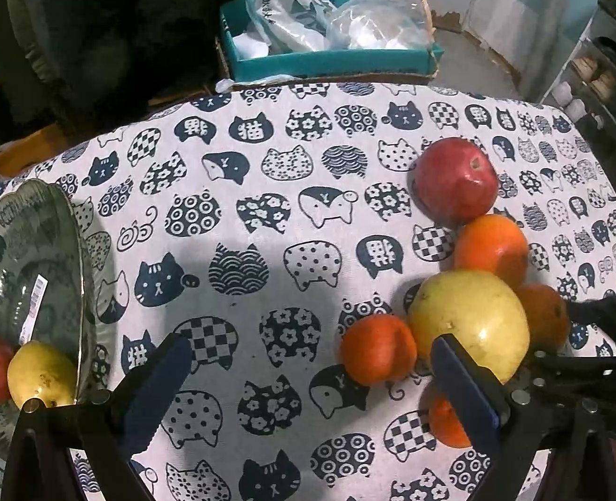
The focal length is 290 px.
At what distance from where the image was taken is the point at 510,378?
4.86 inches

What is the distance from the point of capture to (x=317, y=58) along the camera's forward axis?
33.8cm

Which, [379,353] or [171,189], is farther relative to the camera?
[171,189]

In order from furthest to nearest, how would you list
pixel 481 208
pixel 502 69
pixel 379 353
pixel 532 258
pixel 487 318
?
pixel 502 69, pixel 532 258, pixel 481 208, pixel 379 353, pixel 487 318

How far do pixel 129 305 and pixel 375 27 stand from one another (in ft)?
1.656

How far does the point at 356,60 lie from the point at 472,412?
1.435ft

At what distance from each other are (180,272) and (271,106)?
0.553ft

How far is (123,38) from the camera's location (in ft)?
1.069

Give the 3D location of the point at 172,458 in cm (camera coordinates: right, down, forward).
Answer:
(-8.2, 12.6, 12.7)

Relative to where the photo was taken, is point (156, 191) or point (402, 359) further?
point (156, 191)

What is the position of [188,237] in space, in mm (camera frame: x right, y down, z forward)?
(-79, -9, 181)

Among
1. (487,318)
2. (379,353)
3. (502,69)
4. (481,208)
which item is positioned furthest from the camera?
(502,69)

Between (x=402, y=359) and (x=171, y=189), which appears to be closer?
(x=402, y=359)

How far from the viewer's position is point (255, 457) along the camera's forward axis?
130 millimetres

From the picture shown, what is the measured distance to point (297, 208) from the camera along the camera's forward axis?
8.33 inches

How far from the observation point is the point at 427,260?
213 mm

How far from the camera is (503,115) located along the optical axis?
0.895ft

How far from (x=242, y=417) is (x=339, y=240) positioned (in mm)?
135

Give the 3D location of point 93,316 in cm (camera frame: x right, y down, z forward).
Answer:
(-13.8, 4.2, 14.5)

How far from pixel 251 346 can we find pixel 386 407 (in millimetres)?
96

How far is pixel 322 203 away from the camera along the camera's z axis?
0.215 meters

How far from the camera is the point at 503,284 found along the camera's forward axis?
5.44 inches

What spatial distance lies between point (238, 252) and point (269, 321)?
0.163ft
